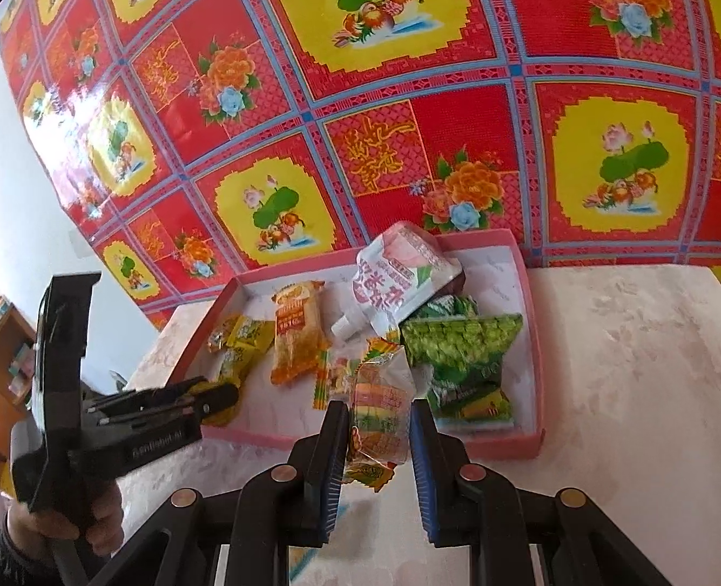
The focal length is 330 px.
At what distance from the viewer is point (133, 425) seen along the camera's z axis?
136 millimetres

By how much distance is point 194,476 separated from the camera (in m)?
0.199

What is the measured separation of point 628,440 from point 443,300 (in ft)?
0.461

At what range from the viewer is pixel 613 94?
13.7 centimetres

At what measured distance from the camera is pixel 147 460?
12.6 cm

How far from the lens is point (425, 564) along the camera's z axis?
0.116 metres

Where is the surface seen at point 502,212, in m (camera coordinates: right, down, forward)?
(0.106, -0.063, 0.229)

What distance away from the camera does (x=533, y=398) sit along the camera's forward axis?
0.492ft

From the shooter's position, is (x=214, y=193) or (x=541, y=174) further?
(x=214, y=193)

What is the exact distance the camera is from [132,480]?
212mm

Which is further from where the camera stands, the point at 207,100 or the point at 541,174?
the point at 207,100

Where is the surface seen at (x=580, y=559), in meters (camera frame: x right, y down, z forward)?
(0.042, 0.050, 0.037)

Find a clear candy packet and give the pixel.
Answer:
[380,416]

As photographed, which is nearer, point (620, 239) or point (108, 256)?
point (620, 239)

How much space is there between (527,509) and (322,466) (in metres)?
0.054

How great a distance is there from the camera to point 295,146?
0.777ft

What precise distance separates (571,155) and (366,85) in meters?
0.146

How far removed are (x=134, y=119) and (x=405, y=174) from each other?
0.269 metres
